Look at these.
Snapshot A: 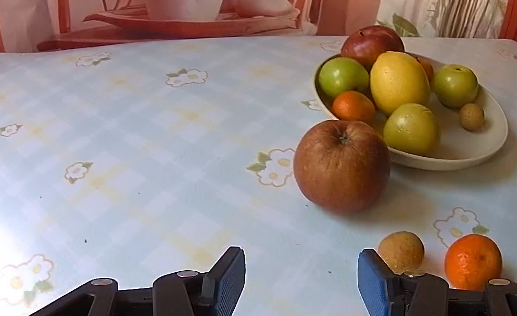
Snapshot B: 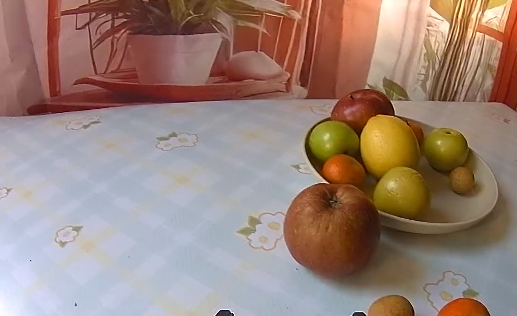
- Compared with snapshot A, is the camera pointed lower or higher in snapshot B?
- higher
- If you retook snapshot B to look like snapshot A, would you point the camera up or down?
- down
